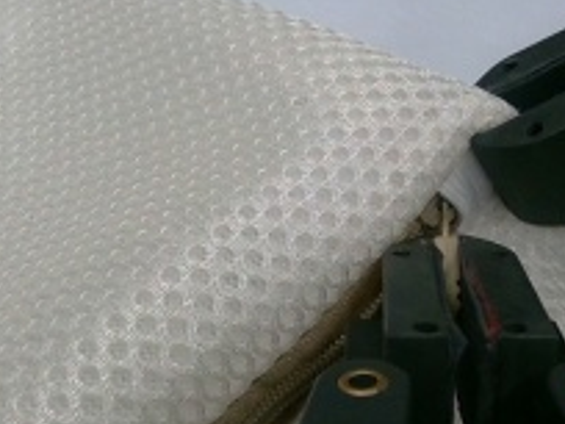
What's the distance from my viewpoint to point column 549, row 259? (in cm) Roughly is fine. About 11 cm
What is the depth value of point column 510, row 148? (in cm) Roughly is fine. About 11 cm
which is nearer, point column 372, row 350 or point column 524, row 189 Point column 372, row 350
